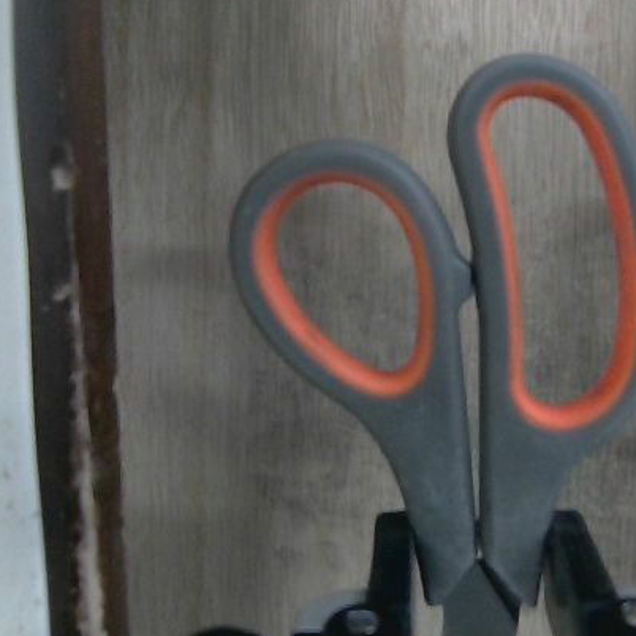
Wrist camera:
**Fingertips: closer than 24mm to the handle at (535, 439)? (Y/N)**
N

